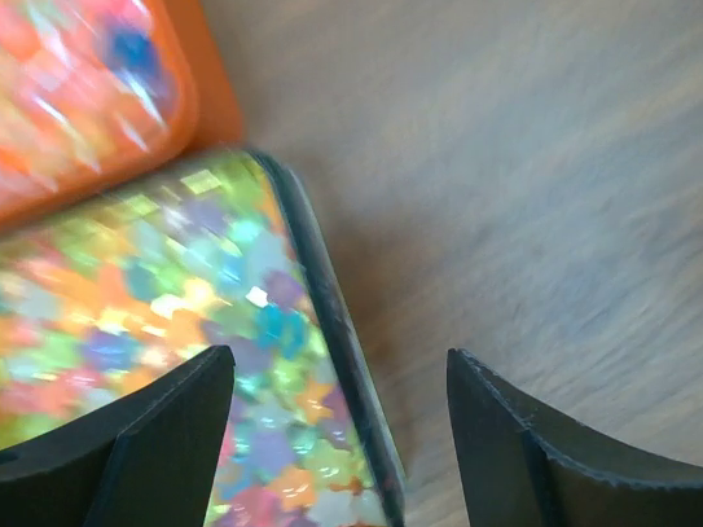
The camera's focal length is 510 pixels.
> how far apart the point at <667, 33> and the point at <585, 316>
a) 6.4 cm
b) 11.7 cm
b)
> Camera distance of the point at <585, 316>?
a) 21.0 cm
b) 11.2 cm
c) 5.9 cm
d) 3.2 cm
a)
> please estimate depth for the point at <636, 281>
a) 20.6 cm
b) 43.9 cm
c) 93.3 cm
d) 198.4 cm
a)
